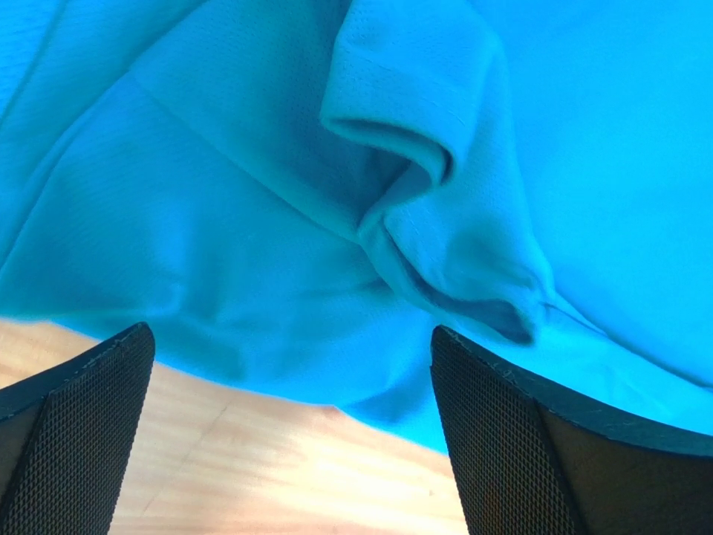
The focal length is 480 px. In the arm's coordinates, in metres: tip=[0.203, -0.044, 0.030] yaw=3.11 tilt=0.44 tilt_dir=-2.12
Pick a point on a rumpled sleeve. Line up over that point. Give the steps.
Rumpled sleeve: pixel (437, 168)
Where the gripper would land: (273, 288)
Gap right in the image ≈ 0.044 m
Gap up in the image ≈ 0.048 m
Image right, in the arm's axes = (cos(yaw), sin(yaw)) = (cos(3.11), sin(3.11)) = (-1.000, 0.032)
Image up, in the arm's axes = (-sin(yaw), cos(yaw)) = (-0.032, -1.000)
Move = gap right × image right + gap up × image up = 0.044 × (-1.000, 0.032) + 0.048 × (-0.032, -1.000) = (-0.046, -0.047) m
Goal = tip + move = (0.203, -0.044) + (-0.046, -0.047) = (0.157, -0.091) m
Length of the move = √((-0.046)² + (-0.047)²) = 0.066 m
Already lined up (within 0.02 m)? 0.066 ≥ 0.02, so no
